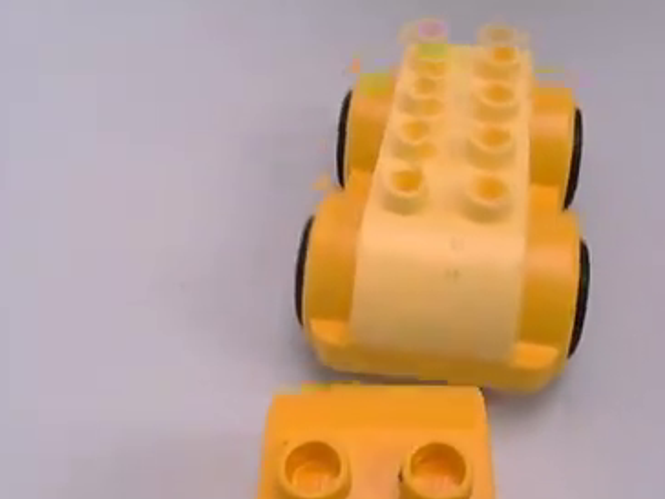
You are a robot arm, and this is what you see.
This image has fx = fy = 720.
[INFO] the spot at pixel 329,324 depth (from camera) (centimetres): 15
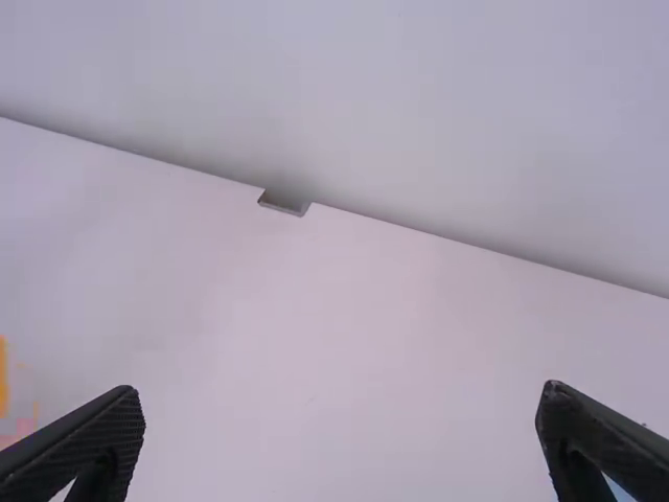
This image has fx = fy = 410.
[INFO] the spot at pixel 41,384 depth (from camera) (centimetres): 36
